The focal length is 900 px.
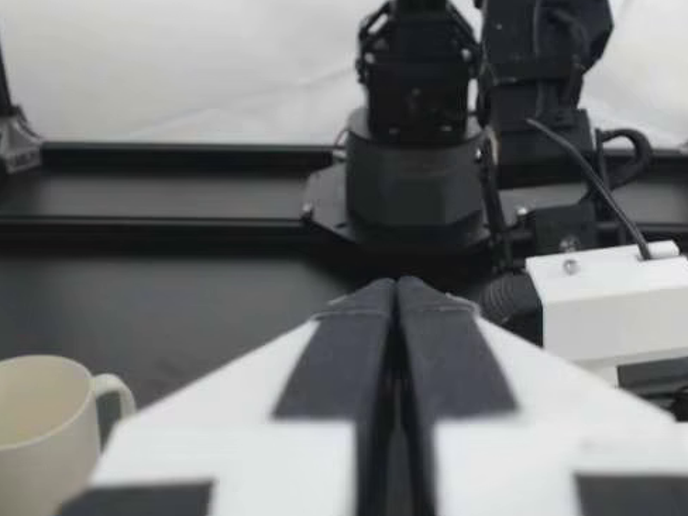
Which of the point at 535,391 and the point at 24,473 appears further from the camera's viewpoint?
the point at 24,473

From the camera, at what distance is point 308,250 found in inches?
29.60

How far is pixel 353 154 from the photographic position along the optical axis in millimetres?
735

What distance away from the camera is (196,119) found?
37.82 inches

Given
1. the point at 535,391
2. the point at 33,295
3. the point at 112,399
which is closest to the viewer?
the point at 535,391

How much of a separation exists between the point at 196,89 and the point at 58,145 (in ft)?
0.48

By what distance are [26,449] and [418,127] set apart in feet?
1.21

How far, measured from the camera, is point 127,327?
657 millimetres

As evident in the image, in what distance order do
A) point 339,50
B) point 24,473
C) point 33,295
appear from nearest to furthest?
point 24,473 < point 33,295 < point 339,50

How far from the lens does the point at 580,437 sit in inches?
2.53

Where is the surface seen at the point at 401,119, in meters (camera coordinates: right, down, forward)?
(0.043, -0.105, 0.677)

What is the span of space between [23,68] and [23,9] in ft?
0.19

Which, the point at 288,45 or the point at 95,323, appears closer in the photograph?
the point at 95,323

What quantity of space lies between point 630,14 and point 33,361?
655 mm

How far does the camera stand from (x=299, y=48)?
0.91 metres

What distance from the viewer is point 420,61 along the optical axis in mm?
640

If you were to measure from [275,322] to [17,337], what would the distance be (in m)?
0.18

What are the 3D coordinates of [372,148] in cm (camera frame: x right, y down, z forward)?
(2.3, -8.6, 70.7)

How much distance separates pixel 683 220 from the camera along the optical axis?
788 mm

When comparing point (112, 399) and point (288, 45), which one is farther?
point (288, 45)

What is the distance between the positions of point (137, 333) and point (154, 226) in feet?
0.47

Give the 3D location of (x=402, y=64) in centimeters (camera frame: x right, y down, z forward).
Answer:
(4.2, -13.9, 64.1)

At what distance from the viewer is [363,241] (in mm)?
715
